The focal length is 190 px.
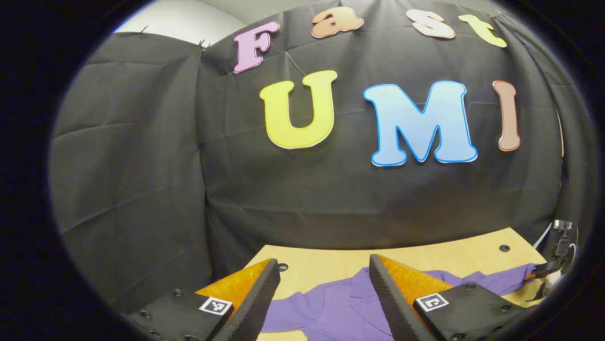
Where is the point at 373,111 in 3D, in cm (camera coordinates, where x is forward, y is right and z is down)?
(61.4, 25.6, -24.9)

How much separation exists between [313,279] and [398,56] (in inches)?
39.68

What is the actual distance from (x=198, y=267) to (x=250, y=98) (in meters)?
1.14

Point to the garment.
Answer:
(345, 322)

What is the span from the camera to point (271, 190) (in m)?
0.82

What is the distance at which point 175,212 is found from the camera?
838 millimetres

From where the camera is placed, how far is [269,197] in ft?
2.73

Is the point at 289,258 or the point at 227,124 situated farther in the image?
the point at 227,124

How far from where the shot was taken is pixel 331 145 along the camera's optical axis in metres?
0.69

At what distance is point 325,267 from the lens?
1.967ft

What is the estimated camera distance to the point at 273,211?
840 millimetres

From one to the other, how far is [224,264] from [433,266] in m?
1.27

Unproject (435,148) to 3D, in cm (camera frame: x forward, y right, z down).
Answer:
(52.6, 46.1, -9.3)

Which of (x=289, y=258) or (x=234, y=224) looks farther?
(x=234, y=224)

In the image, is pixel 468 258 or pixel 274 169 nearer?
pixel 468 258

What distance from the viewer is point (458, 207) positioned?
51.6cm

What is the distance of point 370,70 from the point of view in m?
0.59

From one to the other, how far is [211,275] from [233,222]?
51.5 centimetres
